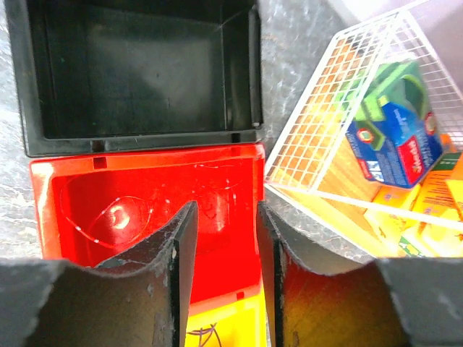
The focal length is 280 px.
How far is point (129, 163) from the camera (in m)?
0.170
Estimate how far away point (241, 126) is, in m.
0.258
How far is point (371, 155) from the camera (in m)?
0.325
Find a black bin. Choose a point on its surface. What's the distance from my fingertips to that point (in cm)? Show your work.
Where the fingertips would meet: pixel (225, 208), depth ≈ 14.9 cm
Black bin: pixel (118, 75), depth ≈ 22.9 cm
Ahead = object depth - fingertip depth = 22.9 - 14.9 = 8.0 cm
Right of the fingertips ≈ -8.9 cm
Down from the fingertips ≈ -9.9 cm
Distance = √(ahead² + right² + down²) = √(8.0² + (-8.9)² + (-9.9)²) = 15.5 cm
